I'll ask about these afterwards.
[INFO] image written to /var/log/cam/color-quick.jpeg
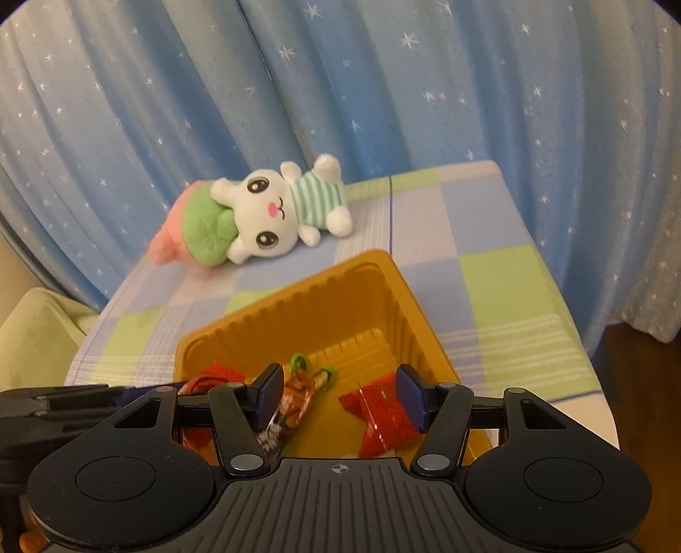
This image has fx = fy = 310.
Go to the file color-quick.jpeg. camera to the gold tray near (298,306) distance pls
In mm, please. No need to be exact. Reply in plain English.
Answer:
Its depth is about 274 mm.
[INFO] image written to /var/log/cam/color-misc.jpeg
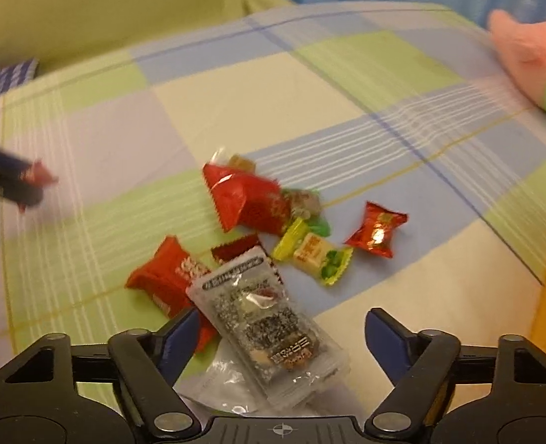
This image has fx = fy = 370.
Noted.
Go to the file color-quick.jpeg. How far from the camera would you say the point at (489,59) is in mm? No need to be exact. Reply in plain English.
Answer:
Maybe 396 mm.
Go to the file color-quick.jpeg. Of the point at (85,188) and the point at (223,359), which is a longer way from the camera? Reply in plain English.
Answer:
The more distant is the point at (85,188).
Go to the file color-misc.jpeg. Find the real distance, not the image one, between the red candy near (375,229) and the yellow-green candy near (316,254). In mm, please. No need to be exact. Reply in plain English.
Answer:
I'd say 42 mm.
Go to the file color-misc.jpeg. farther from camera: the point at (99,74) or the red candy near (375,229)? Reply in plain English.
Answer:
My answer is the point at (99,74).
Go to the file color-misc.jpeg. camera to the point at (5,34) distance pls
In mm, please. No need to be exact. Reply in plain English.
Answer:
Its depth is about 854 mm.
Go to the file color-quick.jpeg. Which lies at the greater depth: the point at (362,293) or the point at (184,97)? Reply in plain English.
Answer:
The more distant is the point at (184,97).
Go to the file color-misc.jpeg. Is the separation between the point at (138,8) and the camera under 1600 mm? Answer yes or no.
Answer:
Yes.
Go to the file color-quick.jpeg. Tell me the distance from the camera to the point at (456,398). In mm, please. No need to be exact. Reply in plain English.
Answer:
Close to 86 mm.
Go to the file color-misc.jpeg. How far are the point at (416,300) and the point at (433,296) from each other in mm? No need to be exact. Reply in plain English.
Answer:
Around 12 mm.
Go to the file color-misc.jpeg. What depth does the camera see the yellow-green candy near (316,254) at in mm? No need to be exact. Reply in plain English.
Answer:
223 mm from the camera.
